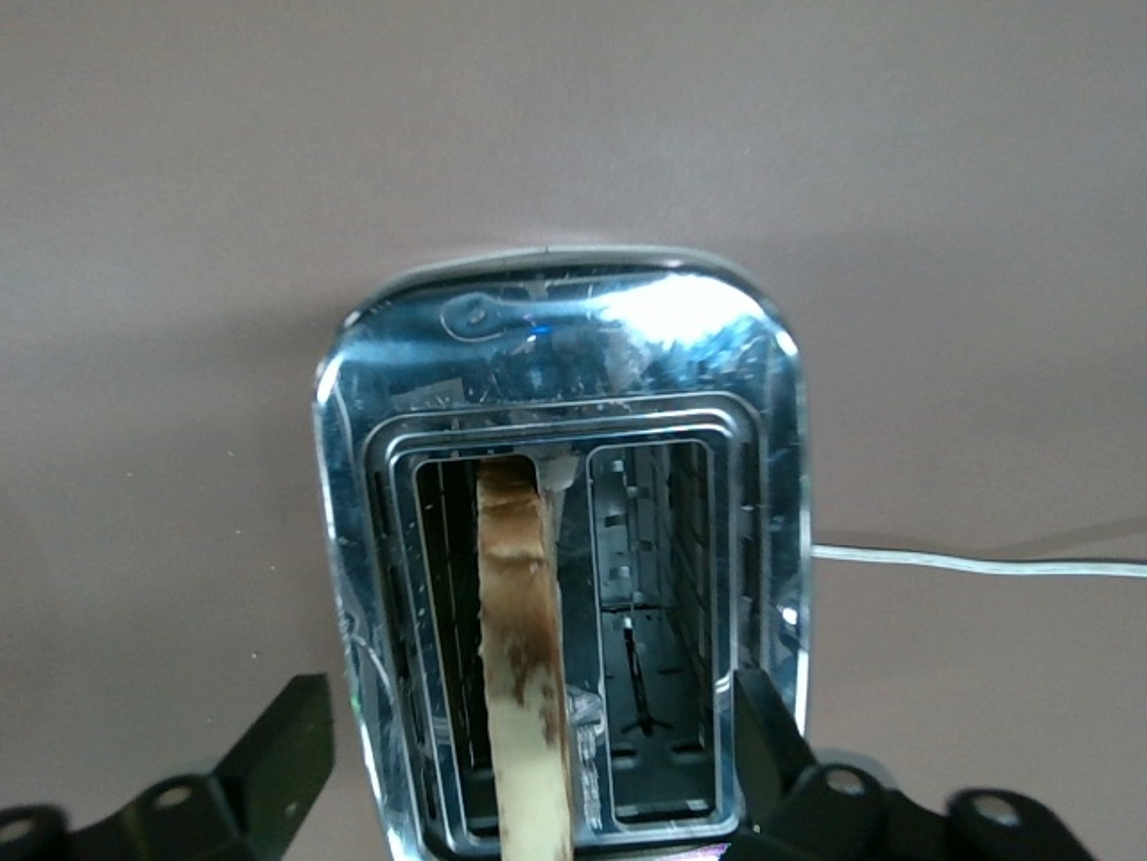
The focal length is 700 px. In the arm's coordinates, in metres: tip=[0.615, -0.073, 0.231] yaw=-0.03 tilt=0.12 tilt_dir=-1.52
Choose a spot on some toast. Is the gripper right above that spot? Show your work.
Toast: at (517, 612)
Spot straight below the gripper: (532, 685)
Offset right in the picture ≈ -0.003 m
Offset up in the picture ≈ 0.013 m
Picture right, in the arm's axes = (cos(yaw), sin(yaw)) = (cos(-0.03), sin(-0.03)) = (1.000, -0.030)
Picture up, in the arm's axes = (-sin(yaw), cos(yaw)) = (0.030, 1.000)
Move = offset right * picture right + offset up * picture up = -0.003 * (1.000, -0.030) + 0.013 * (0.030, 1.000) = (-0.003, 0.013) m
Goal = tip + move = (0.615, -0.073) + (-0.003, 0.013) = (0.612, -0.060) m
Distance to move = sqrt((-0.003)^2 + 0.013^2) = 0.013 m
Lined up (within 0.02 m)? 0.013 < 0.02, so yes
